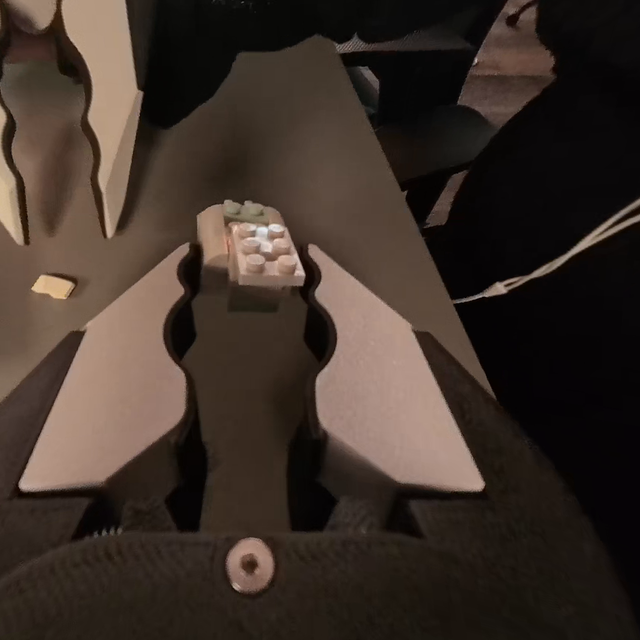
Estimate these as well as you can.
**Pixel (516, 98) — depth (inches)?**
76.1 inches

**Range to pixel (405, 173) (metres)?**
0.439 metres

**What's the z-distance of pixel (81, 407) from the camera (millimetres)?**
70 millimetres

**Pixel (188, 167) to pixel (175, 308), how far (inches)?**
6.2 inches

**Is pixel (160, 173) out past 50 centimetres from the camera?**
no

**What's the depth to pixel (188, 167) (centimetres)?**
22.0 centimetres

